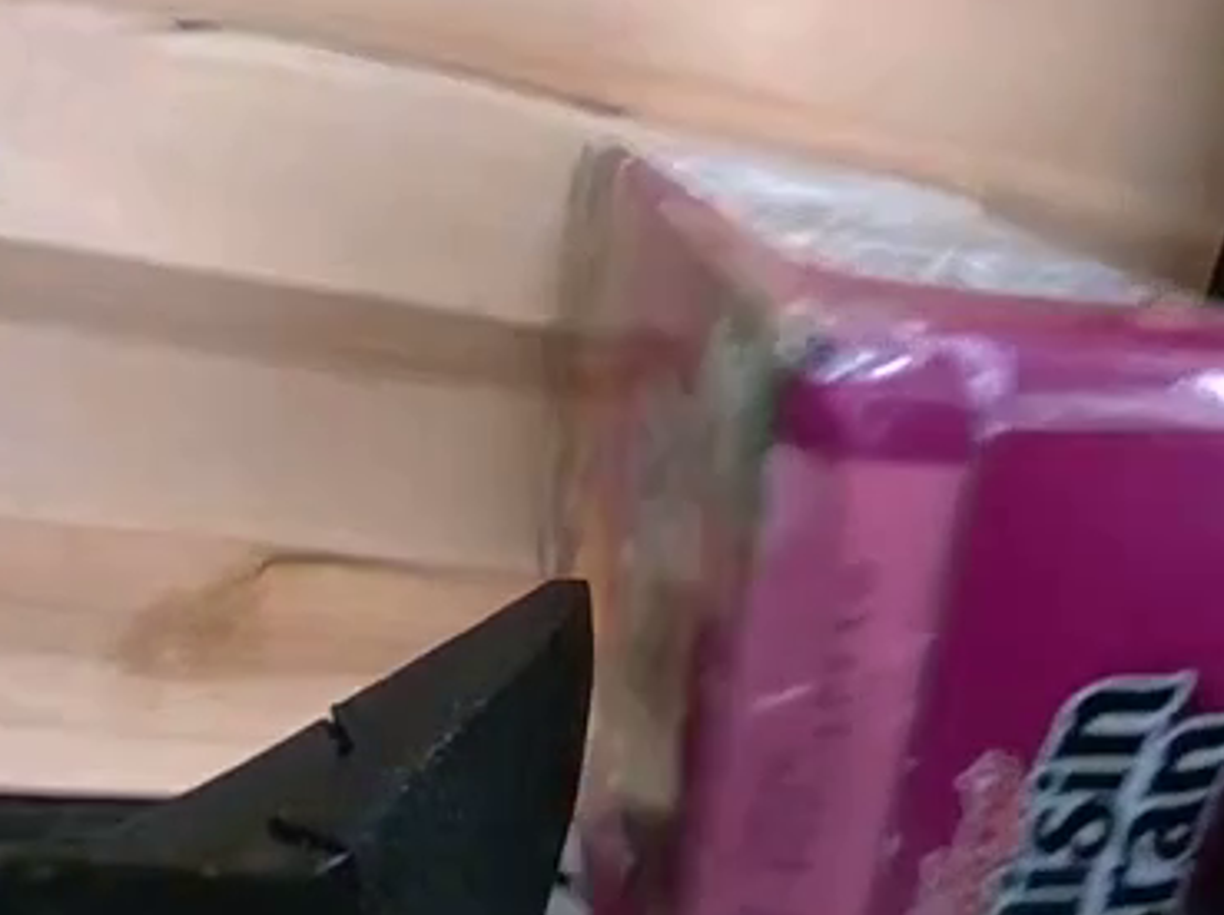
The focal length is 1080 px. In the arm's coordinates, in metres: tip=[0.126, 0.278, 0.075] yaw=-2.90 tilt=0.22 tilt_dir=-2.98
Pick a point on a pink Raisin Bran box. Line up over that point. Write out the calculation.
Pink Raisin Bran box: at (1023, 634)
Spot straight below the gripper: (878, 618)
Offset right in the image: about -0.004 m
Offset up in the image: about 0.023 m
Image right, in the arm's axes = (cos(yaw), sin(yaw)) = (cos(-2.90), sin(-2.90)) = (-0.971, -0.239)
Image up, in the arm's axes = (-sin(yaw), cos(yaw)) = (0.239, -0.971)
Move = offset right * image right + offset up * image up = -0.004 * (-0.971, -0.239) + 0.023 * (0.239, -0.971) = (0.009, -0.021) m
New position = tip + move = (0.126, 0.278) + (0.009, -0.021) = (0.135, 0.257) m
Distance to move = sqrt(0.009^2 + (-0.021)^2) = 0.023 m
Already lined up (within 0.02 m)? 0.023 >= 0.02, so no
